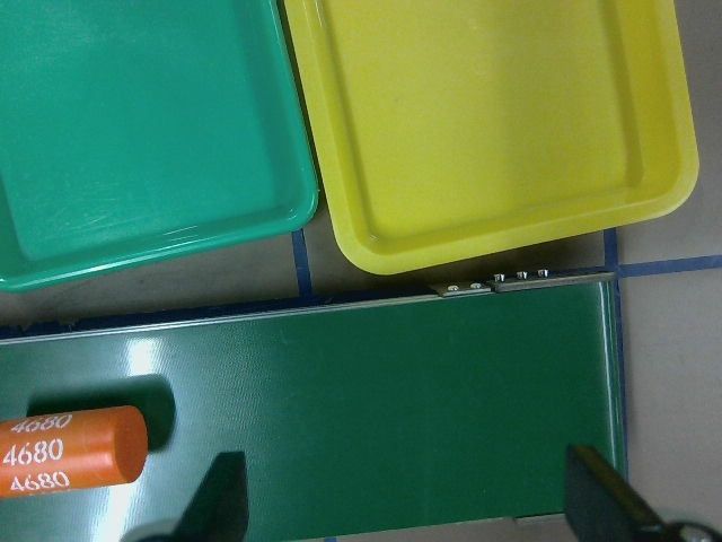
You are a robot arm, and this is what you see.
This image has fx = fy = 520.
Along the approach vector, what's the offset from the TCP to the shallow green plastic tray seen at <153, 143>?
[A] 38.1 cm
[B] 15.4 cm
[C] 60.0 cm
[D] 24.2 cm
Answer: D
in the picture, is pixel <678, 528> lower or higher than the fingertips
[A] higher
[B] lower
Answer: B
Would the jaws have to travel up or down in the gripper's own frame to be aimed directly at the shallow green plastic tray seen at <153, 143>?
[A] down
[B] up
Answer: B
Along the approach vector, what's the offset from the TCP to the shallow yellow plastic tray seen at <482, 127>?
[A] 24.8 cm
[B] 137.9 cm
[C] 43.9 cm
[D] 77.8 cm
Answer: A
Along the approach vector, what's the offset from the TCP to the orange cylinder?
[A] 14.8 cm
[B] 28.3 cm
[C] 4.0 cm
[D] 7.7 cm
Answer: A
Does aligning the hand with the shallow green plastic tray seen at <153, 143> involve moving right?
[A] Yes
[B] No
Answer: B
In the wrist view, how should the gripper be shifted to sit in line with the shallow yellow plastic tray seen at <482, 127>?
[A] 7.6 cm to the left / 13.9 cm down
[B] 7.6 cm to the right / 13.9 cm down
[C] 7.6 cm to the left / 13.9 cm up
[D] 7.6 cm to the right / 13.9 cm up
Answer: D
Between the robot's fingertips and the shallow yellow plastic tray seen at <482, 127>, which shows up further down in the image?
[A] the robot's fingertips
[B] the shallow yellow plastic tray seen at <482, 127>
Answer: A
